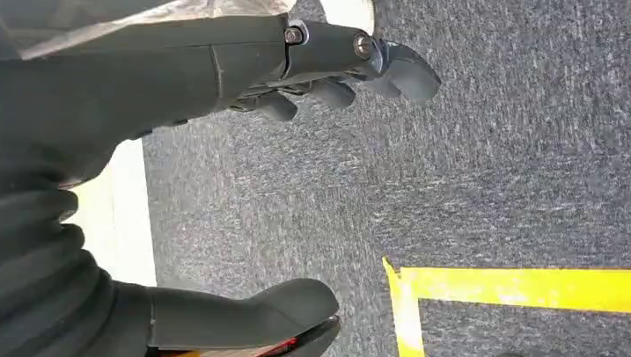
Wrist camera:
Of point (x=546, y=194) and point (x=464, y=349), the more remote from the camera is point (x=464, y=349).
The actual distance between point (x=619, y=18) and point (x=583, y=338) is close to 47 cm.
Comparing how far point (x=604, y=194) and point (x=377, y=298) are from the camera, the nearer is point (x=604, y=194).
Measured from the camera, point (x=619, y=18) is 50 cm away.
